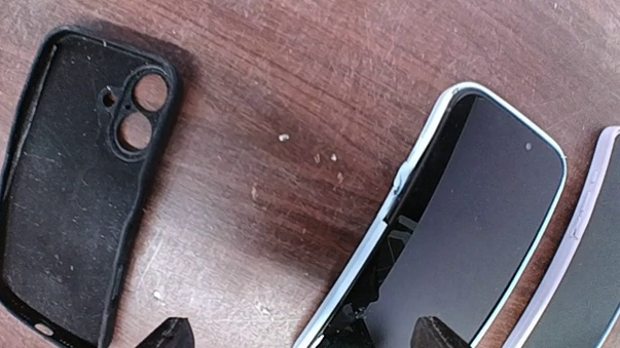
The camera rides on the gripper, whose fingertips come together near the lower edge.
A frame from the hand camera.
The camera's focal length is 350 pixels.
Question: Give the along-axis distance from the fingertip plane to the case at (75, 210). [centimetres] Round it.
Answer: Close to 5 centimetres.

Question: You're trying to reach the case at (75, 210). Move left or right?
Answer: Going by the photo, left.

